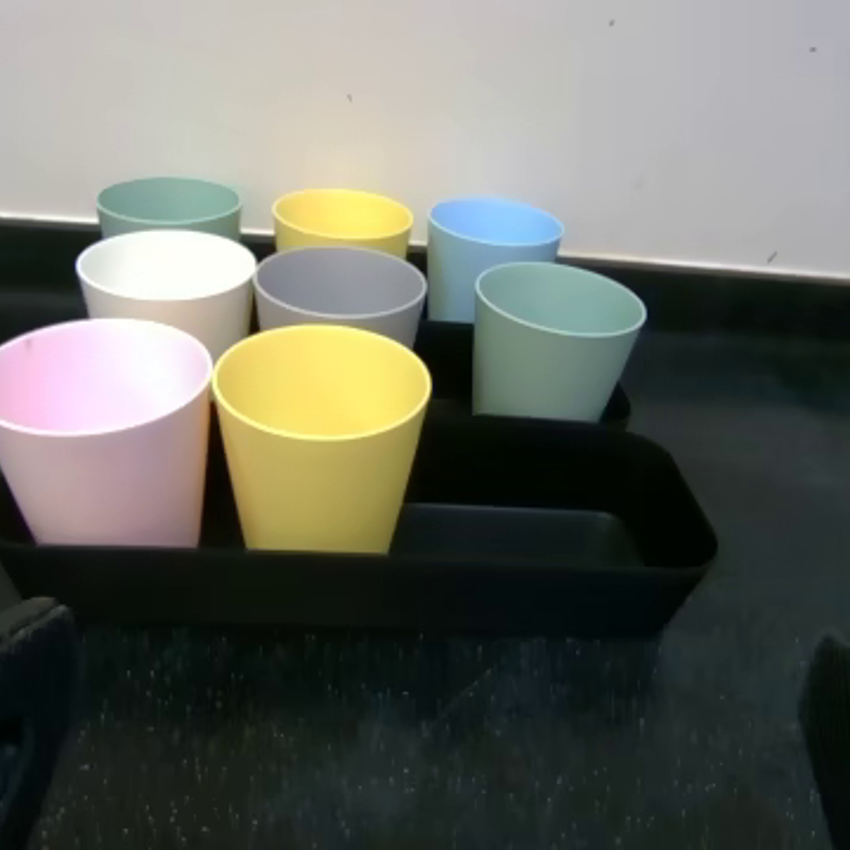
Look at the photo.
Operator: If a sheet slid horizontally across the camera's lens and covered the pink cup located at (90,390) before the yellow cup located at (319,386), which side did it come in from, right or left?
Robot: left
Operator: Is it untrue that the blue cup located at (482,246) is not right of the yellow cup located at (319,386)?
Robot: yes
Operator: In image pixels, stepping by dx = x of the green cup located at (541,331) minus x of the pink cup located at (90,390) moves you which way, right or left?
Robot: right
